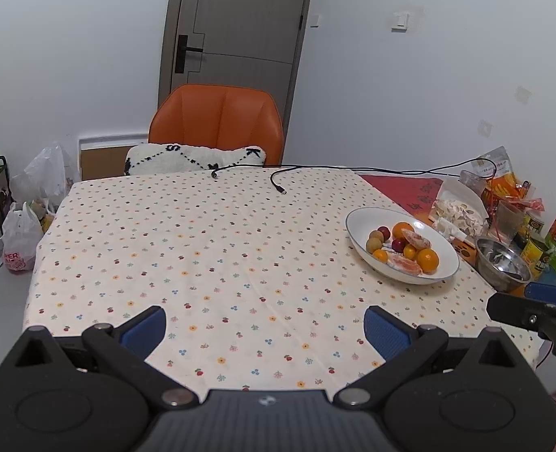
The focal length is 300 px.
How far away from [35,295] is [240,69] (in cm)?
175.7

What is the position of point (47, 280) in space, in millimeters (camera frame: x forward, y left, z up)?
(292, 287, -66)

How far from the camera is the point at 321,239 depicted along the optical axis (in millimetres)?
487

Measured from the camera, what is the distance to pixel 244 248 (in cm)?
43.2

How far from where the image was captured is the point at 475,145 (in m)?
0.885

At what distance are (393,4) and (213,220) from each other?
4.385ft

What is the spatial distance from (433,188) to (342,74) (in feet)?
3.011

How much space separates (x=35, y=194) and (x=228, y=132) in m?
1.123

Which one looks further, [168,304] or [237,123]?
[237,123]

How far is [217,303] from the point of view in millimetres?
331

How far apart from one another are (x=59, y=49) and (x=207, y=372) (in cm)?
179.6

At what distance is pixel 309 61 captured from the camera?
1708 mm

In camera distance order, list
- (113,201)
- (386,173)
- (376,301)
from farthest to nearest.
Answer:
(386,173), (113,201), (376,301)

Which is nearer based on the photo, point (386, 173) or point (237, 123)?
point (386, 173)

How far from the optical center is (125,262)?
35.6 centimetres

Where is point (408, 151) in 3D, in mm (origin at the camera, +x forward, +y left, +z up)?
(1172, -554, 316)

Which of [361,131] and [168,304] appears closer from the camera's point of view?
[168,304]

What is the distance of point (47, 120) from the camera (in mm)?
1275

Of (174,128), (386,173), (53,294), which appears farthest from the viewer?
(174,128)

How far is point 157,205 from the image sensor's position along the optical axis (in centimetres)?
49.6

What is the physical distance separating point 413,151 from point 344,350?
1080 mm

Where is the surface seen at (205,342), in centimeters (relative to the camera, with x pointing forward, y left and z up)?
(28.0, 7.2, -11.6)

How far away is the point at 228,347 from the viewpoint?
0.920 feet
